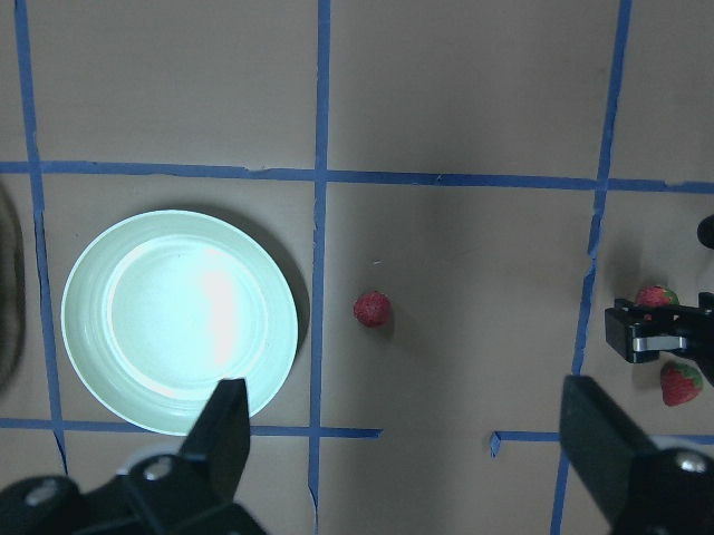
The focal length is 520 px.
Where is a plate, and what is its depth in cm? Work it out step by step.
Position in the image: (176, 305)
Edge pixels: (67, 350), (289, 289)
Apparent span = sqrt((289 - 67)^2 + (350 - 289)^2) = 230 px
Actual span: about 19.3 cm
Depth = focal length * actual span / apparent span = 520 * 19.3 / 230 = 43.6 cm
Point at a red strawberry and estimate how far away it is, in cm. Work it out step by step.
Position in the image: (373, 307)
Edge pixels: (360, 322), (385, 297)
Apparent span = sqrt((385 - 360)^2 + (322 - 297)^2) = 35 px
Actual span: about 3.0 cm
Depth = focal length * actual span / apparent span = 520 * 3.0 / 35 = 44.6 cm
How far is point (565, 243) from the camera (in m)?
0.450
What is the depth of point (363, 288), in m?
0.456
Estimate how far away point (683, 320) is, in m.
0.357
